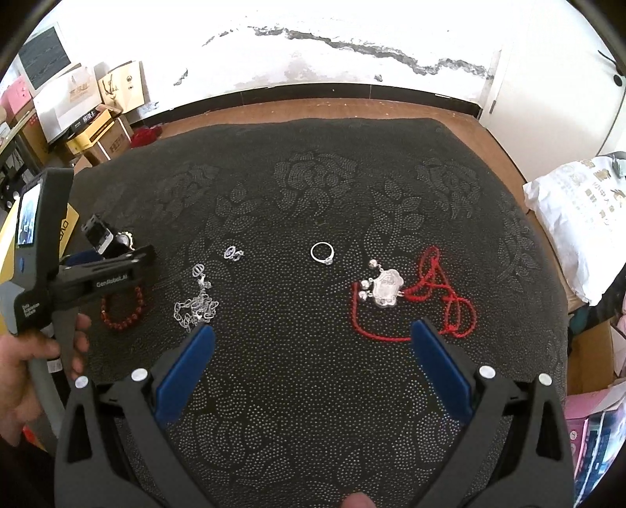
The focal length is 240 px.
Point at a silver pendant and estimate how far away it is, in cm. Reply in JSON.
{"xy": [383, 288], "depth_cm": 18.1}
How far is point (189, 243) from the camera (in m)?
0.212
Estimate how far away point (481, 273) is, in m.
0.186
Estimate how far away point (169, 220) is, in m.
0.228
